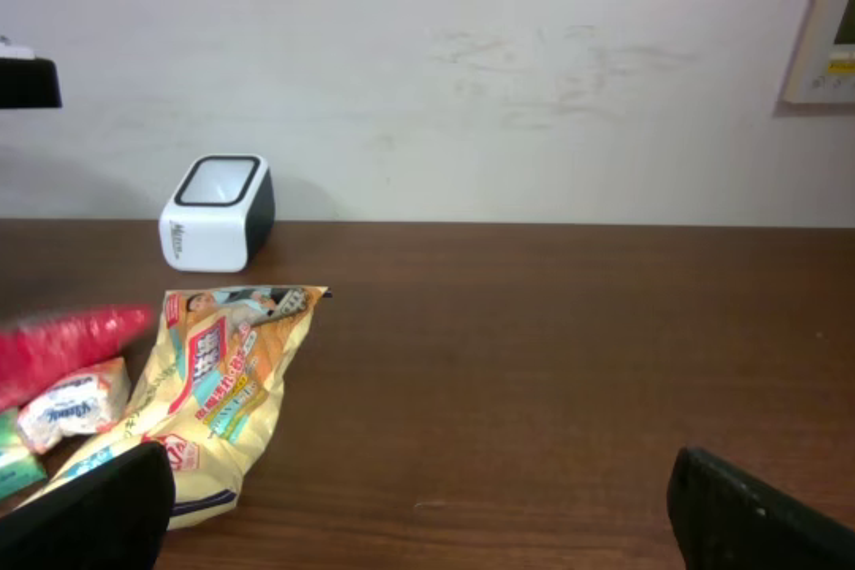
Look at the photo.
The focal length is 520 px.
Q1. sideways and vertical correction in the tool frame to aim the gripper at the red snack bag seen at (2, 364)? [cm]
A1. Left: 27.4 centimetres / down: 11.6 centimetres

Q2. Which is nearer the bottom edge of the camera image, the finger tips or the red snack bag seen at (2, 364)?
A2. The finger tips

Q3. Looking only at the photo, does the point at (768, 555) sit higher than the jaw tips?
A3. No

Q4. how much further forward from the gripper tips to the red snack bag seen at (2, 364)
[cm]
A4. 20.7 centimetres

